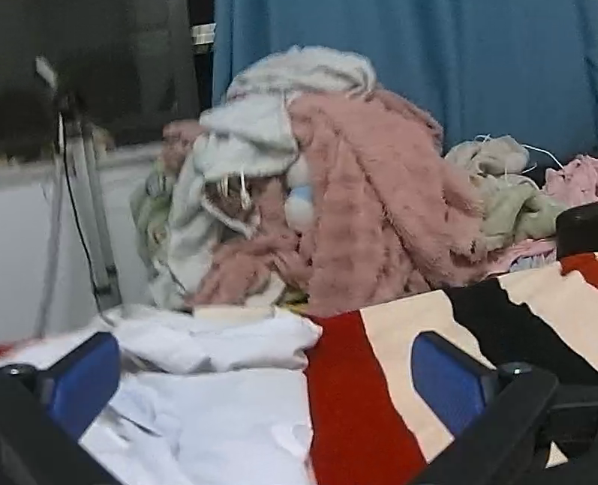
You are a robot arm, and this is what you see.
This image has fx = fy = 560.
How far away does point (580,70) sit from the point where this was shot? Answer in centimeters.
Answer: Somewhere near 177.7cm.
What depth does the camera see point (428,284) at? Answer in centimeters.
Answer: About 121.0cm.
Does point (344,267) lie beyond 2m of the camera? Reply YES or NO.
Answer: NO.
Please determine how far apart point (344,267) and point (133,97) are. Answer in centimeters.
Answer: 105.9cm
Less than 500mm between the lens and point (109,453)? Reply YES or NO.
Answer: YES.
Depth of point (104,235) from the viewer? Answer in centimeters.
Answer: Maybe 154.9cm.
